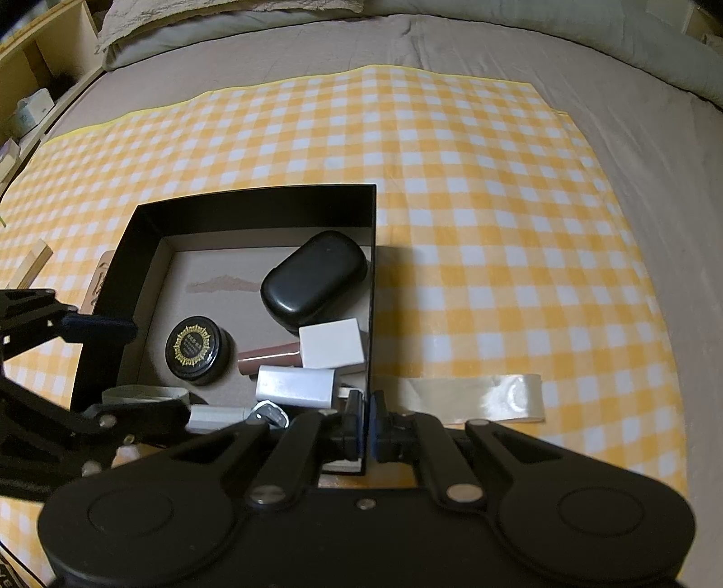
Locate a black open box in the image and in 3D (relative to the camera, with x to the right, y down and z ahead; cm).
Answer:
(253,203), at (-8.5, -8.0, 22.8)

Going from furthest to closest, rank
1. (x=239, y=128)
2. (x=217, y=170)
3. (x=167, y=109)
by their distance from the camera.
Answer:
(x=167, y=109) → (x=239, y=128) → (x=217, y=170)

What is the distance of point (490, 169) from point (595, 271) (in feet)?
0.475

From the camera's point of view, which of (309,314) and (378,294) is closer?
(309,314)

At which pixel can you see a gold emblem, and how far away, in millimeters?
(194,349), 215 millimeters

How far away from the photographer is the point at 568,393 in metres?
0.211

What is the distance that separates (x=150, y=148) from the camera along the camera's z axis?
0.361m

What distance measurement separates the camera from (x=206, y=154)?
1.122 feet

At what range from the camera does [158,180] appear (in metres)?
0.329

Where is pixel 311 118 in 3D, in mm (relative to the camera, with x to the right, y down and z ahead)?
(-71, -234, 352)

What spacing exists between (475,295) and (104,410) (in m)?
0.244

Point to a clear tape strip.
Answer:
[470,396]

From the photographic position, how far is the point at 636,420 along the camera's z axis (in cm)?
19.6

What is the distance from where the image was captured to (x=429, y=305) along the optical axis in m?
0.245

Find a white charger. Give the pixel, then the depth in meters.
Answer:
(296,386), 0.186 meters

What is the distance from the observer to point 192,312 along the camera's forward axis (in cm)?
24.9

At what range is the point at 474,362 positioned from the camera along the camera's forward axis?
0.224 m

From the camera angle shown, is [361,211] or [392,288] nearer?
[361,211]

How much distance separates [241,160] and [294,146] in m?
0.062

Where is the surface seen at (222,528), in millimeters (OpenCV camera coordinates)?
(-24, 36, 43)

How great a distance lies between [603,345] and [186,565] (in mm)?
287

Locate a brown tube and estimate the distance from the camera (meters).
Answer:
(267, 353), 0.216 meters

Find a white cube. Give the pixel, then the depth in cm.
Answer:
[330,343], 21.2 cm
